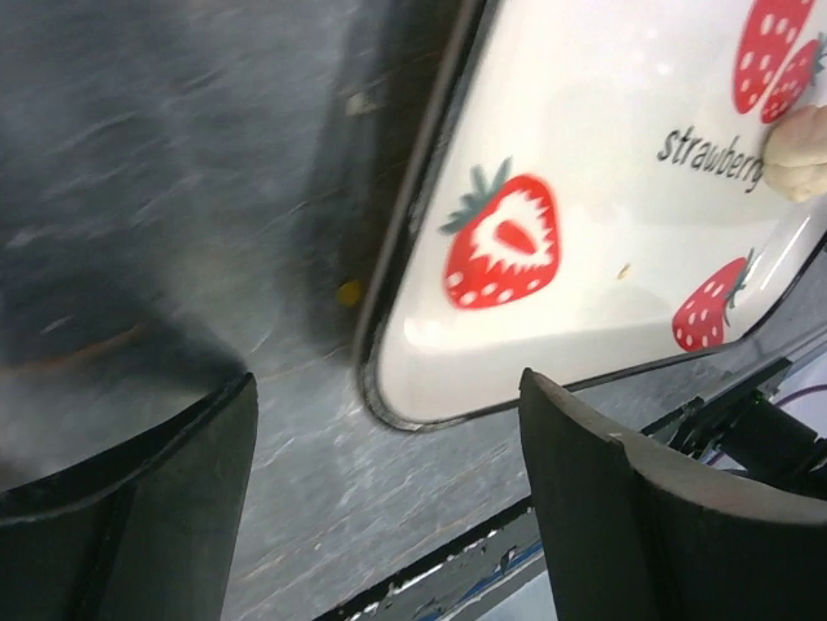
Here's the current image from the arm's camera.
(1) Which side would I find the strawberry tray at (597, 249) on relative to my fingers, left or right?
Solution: right
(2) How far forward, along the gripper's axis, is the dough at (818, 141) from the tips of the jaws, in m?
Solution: 0.125 m
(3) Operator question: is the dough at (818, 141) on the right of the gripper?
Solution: yes
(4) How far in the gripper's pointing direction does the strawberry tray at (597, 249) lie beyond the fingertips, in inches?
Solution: 2.9 in
